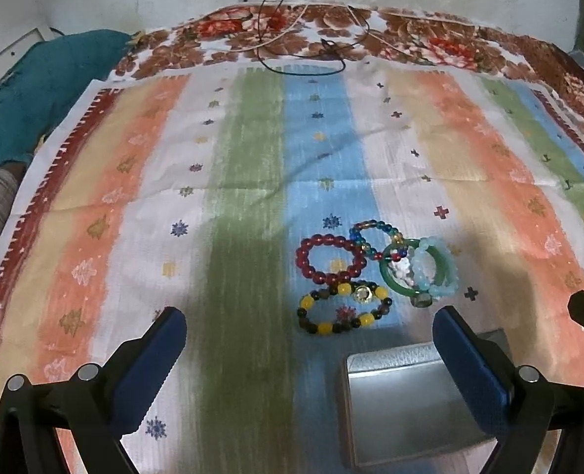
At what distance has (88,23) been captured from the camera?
0.685 m

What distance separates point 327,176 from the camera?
0.400 metres

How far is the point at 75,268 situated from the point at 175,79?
19.47 inches

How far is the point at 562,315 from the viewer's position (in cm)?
25.5

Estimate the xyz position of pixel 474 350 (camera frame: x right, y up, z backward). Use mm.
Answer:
(55, -35, -75)

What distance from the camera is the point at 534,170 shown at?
1.342 ft

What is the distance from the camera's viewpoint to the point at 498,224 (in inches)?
13.48

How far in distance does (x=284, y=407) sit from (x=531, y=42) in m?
1.303

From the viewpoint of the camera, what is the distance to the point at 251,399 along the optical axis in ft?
0.779

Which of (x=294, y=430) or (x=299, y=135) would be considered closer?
(x=294, y=430)

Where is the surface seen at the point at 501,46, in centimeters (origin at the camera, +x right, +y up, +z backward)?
(68.2, 62.4, -67.0)

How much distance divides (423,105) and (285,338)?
498mm

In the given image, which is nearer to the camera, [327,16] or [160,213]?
[160,213]

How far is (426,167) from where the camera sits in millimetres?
404

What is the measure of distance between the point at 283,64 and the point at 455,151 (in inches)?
17.19

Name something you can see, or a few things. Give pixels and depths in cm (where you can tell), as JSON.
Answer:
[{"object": "teal cushion", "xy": [23, 102]}, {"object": "striped cloth", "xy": [156, 176], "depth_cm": 41.6}, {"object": "green bangle", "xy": [408, 269]}, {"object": "floral blanket", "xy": [403, 33], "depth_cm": 68.7}]

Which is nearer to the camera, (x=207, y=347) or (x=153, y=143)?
(x=207, y=347)

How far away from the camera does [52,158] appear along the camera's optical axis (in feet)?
1.538
